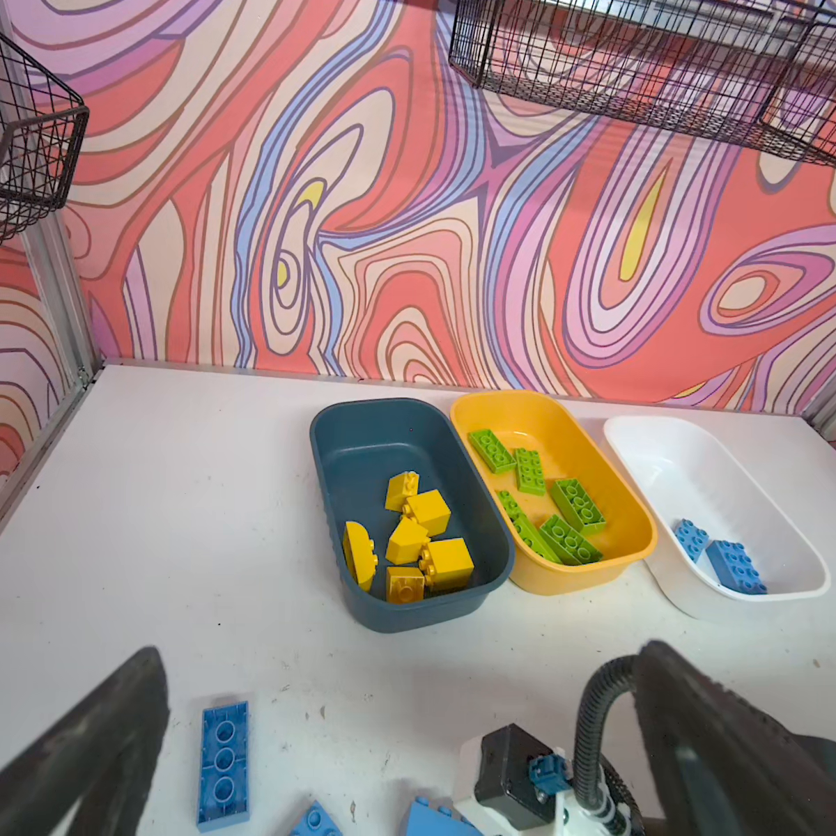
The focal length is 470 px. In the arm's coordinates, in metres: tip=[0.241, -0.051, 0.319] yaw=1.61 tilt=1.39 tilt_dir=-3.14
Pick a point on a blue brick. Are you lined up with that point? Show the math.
Blue brick: pixel (225, 805)
Spot straight below the gripper: below the image
Gap right in the image: about -0.060 m
Gap up in the image: about 0.054 m
Image right, in the arm's axes = (cos(yaw), sin(yaw)) = (cos(1.61), sin(1.61)) = (-0.039, 0.999)
Image up, in the arm's axes = (-sin(yaw), cos(yaw)) = (-0.999, -0.039)
Move = gap right * image right + gap up * image up = -0.060 * (-0.039, 0.999) + 0.054 * (-0.999, -0.039) = (-0.052, -0.062) m
Goal = tip + move = (0.241, -0.051) + (-0.052, -0.062) = (0.189, -0.113) m
Distance to move = sqrt((-0.052)^2 + (-0.062)^2) = 0.081 m
Lined up (within 0.02 m)? 0.081 >= 0.02, so no
